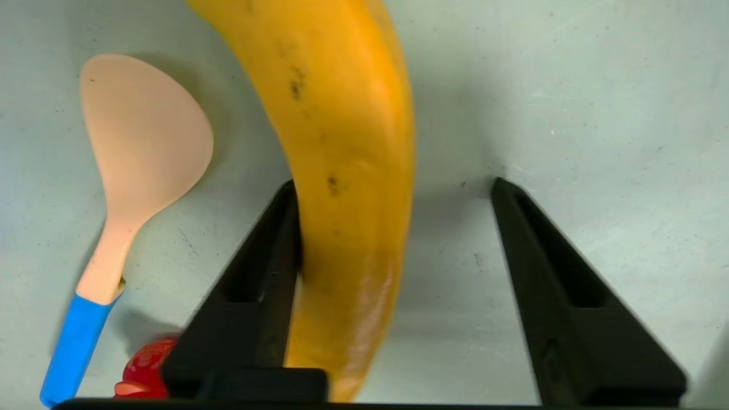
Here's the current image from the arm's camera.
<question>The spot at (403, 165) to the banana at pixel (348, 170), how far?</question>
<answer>Measured in 3D, the distance from the spot at (403, 165) to the banana at pixel (348, 170) is 1.3 cm.</answer>
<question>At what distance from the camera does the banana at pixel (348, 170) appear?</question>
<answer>The camera is separated from the banana at pixel (348, 170) by 8.1 cm.</answer>
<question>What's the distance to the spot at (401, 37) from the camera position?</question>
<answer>From the viewpoint of this photo, the spot at (401, 37) is 10.3 cm away.</answer>
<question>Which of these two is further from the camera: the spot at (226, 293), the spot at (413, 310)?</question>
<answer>Between the spot at (413, 310) and the spot at (226, 293), the one that lies farther from the camera is the spot at (413, 310).</answer>
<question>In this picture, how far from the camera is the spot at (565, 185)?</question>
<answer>The range from the camera to the spot at (565, 185) is 12.1 cm.</answer>
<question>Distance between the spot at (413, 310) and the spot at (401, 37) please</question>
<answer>Straight-line distance, the spot at (413, 310) to the spot at (401, 37): 10.3 cm.</answer>
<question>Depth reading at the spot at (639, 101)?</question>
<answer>Seen from the camera, the spot at (639, 101) lies at a depth of 10.7 cm.</answer>
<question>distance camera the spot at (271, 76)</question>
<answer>Relative to the camera, the spot at (271, 76) sits at a depth of 7.5 cm.</answer>
